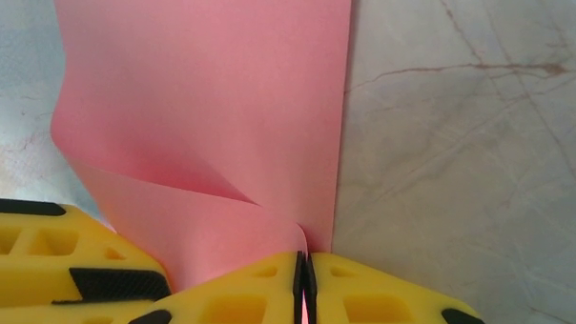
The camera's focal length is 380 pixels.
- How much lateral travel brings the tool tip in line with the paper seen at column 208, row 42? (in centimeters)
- Left by 2.2 cm.
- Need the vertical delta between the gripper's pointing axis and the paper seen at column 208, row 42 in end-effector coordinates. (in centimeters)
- Up by 5.3 cm.
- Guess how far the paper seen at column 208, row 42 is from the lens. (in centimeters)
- 8.4 cm.
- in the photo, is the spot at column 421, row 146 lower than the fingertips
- No.
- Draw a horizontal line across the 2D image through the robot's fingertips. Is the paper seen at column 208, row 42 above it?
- Yes.
